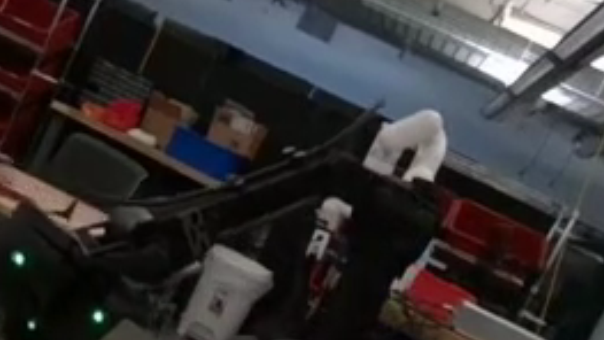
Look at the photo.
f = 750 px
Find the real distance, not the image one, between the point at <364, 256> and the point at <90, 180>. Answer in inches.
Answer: 95.9 inches.
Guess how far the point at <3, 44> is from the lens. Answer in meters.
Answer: 4.950 meters.
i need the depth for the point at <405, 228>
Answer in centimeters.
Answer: 71.1 centimeters.
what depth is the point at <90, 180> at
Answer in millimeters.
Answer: 2975 millimeters.
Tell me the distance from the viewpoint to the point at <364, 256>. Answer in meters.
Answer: 0.721 meters.
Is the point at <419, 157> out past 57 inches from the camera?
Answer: Yep.
